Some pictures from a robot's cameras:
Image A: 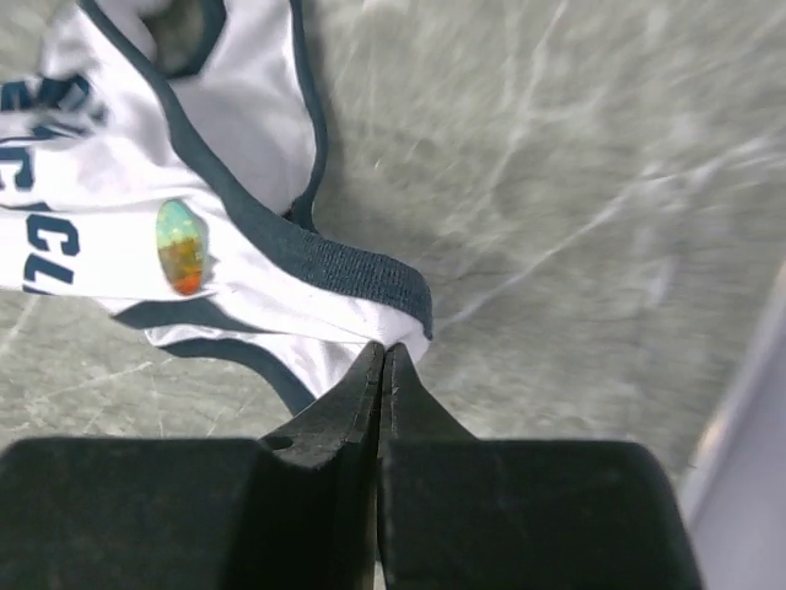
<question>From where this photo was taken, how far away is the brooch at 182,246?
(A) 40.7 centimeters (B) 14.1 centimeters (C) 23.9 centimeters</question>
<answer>(C) 23.9 centimeters</answer>
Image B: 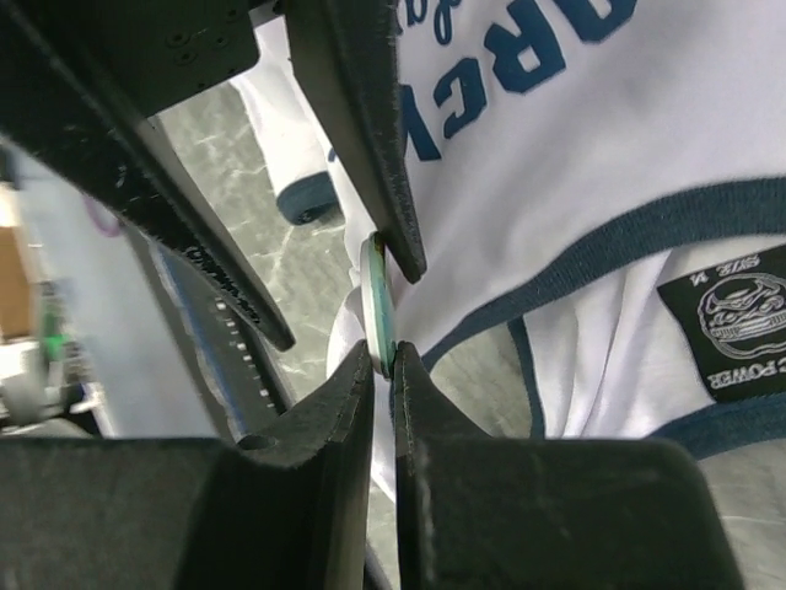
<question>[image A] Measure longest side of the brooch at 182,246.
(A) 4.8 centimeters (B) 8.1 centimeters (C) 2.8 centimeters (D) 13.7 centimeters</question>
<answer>(A) 4.8 centimeters</answer>
